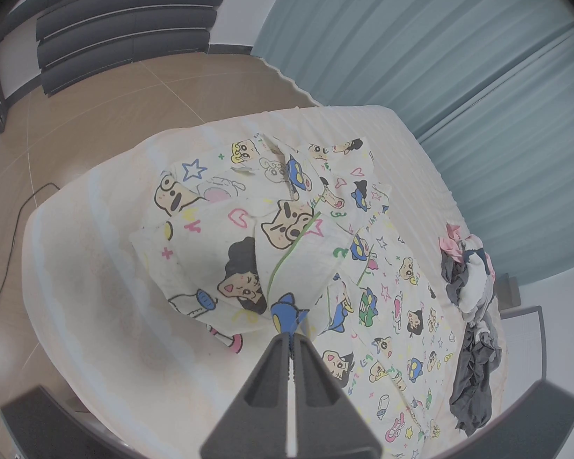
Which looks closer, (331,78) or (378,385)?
(378,385)

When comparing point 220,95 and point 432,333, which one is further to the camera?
point 220,95

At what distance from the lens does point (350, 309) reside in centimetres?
18.9

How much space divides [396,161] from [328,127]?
28.9 cm

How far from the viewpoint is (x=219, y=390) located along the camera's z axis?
10.8cm

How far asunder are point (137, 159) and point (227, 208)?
0.13 metres

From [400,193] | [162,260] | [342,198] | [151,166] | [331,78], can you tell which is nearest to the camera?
[162,260]

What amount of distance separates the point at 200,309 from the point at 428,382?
1.415ft

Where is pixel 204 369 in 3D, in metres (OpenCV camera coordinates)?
(-0.066, 0.108, 0.111)

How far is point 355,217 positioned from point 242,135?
0.20m

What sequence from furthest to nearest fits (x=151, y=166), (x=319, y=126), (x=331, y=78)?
(x=331, y=78), (x=319, y=126), (x=151, y=166)

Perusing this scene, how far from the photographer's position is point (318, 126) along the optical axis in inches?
14.12

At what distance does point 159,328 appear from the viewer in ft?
0.36

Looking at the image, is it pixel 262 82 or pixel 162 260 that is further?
pixel 262 82

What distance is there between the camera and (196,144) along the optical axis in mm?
202

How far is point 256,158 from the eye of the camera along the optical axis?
22.8 cm

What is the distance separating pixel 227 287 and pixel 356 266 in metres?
0.17

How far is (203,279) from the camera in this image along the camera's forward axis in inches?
4.84

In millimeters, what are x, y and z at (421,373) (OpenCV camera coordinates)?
(246, 259, 220)

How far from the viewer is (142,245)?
0.11 meters

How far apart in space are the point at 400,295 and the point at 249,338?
0.816 feet

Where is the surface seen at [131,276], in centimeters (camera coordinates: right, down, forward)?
(-12.4, 3.6, 11.5)

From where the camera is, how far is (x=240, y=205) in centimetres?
15.0
